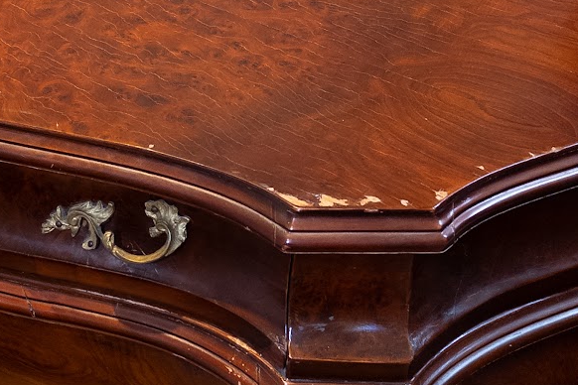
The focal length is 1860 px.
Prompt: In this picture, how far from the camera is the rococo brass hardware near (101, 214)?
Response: approximately 1.37 m

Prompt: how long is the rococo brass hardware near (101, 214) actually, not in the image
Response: approximately 0.11 m

